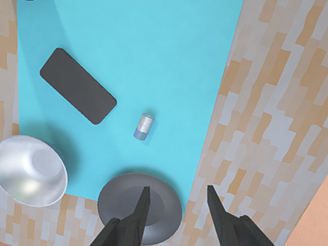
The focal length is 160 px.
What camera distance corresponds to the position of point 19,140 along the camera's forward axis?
14.09 inches

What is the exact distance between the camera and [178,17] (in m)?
0.281

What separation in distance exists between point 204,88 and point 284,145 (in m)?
0.203

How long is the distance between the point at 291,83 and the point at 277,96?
31 millimetres

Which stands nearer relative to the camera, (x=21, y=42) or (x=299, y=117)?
(x=299, y=117)

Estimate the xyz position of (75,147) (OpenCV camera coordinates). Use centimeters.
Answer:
(-19.6, 5.5, 37.4)

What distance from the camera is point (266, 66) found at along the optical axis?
0.280m

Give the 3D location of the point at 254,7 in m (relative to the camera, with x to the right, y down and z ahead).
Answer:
(0.158, -0.200, 0.261)

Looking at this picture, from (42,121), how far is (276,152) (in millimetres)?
505

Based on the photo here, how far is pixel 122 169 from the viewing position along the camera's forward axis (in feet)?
1.217

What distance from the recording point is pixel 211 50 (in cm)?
28.5

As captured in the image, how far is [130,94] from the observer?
0.327m

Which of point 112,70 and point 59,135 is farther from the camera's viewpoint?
point 59,135

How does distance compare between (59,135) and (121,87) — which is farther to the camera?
(59,135)

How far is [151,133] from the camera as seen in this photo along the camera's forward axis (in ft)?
1.116

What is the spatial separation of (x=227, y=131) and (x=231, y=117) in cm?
3.1

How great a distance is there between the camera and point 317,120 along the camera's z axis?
287 mm
